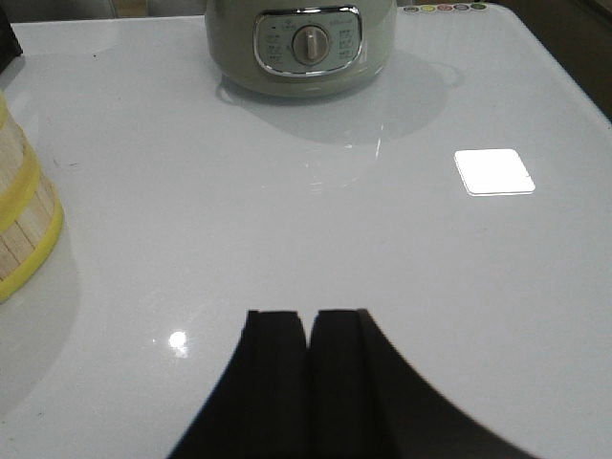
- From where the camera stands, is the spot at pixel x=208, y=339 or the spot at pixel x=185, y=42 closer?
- the spot at pixel x=208, y=339
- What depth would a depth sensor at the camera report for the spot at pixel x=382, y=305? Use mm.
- ~376 millimetres
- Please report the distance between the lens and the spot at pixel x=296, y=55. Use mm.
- ~522 millimetres
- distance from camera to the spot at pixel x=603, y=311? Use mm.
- ~372 millimetres
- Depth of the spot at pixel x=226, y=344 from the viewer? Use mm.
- ~357 millimetres
